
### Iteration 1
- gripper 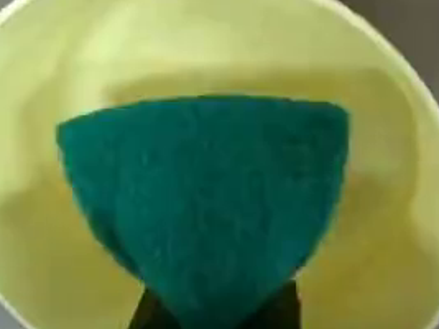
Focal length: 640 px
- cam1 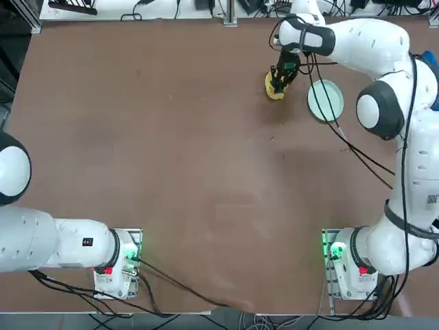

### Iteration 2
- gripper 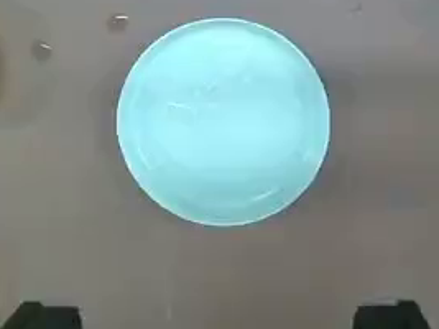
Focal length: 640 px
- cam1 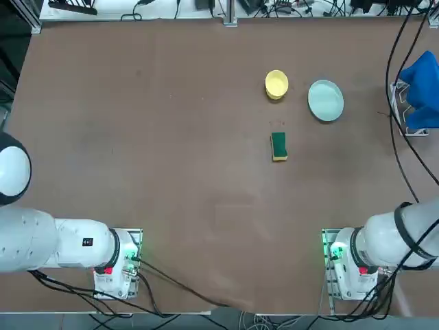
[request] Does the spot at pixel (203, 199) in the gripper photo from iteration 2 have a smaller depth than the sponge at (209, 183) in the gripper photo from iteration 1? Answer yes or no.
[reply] no
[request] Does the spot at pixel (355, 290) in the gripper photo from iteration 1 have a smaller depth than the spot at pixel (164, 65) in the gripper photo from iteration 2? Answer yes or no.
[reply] yes
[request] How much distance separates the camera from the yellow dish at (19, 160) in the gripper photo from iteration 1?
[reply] 16.7cm
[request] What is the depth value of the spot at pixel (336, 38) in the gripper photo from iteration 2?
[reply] 54.5cm
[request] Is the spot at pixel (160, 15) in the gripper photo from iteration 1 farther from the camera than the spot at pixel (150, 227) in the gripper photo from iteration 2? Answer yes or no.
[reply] no
